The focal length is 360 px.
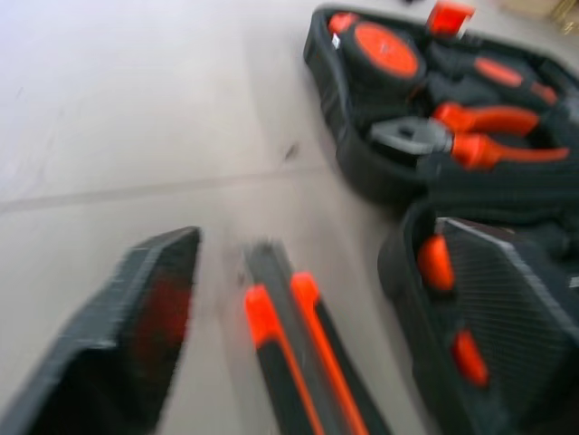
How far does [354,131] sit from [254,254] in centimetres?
8.1

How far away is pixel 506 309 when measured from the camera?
6.8 centimetres

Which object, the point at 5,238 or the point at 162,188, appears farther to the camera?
the point at 162,188

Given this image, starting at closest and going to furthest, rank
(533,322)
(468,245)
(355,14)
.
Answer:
1. (533,322)
2. (468,245)
3. (355,14)

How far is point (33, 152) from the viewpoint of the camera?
14.8 centimetres

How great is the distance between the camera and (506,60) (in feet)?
0.90

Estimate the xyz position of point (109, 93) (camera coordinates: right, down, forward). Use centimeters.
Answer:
(-9.1, -6.2, 17.7)

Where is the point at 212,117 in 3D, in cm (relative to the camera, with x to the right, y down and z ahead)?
(-4.1, -5.3, 18.7)

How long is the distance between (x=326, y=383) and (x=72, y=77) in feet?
0.60

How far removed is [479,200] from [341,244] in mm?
70

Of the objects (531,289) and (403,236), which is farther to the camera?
(403,236)

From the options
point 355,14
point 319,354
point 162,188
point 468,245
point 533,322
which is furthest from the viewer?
point 355,14

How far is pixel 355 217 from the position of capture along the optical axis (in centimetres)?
17.4

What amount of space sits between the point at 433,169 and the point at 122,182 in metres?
0.14

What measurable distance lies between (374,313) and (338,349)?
0.087ft

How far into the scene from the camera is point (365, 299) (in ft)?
0.49

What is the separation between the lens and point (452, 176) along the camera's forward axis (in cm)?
17.6

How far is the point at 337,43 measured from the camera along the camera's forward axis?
21.2 centimetres

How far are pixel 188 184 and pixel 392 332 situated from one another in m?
0.11

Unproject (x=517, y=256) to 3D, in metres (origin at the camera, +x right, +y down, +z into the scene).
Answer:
(0.043, 0.008, 0.067)

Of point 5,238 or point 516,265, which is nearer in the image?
point 516,265

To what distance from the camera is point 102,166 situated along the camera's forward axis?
154 mm

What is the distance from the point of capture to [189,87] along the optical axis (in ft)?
0.64
